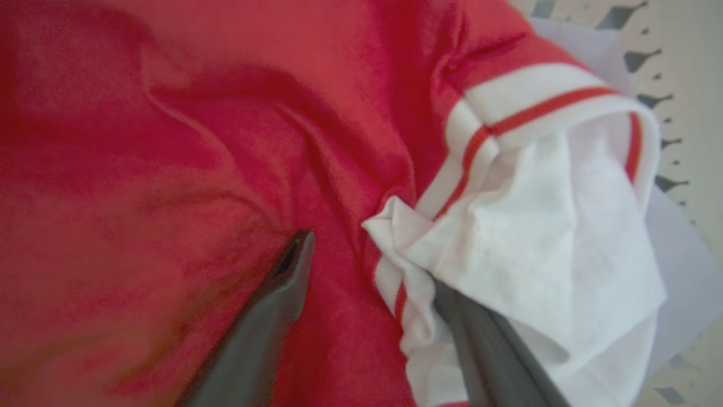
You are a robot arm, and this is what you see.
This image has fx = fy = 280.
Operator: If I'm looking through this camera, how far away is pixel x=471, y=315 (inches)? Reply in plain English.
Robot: The range from the camera to pixel x=471, y=315 is 2.7 inches.
